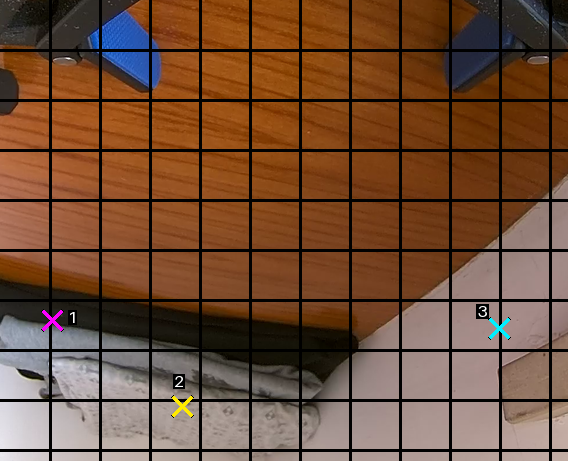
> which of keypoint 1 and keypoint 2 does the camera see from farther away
Keypoint 2
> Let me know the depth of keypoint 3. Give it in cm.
22.2 cm
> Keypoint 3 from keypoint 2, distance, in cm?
33.9 cm
